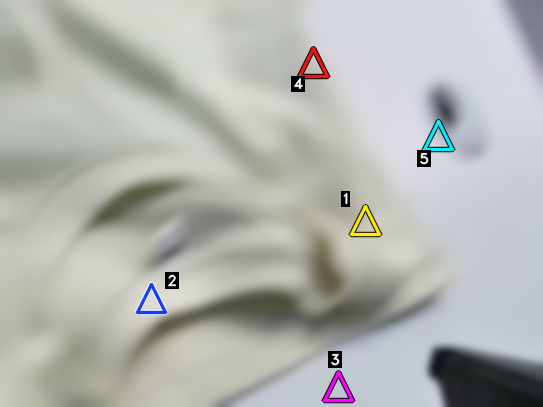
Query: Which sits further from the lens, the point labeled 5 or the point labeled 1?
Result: the point labeled 5
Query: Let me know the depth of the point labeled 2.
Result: 195 millimeters
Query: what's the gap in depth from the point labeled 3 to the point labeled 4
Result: 104 millimeters
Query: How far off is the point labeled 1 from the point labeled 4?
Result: 98 millimeters
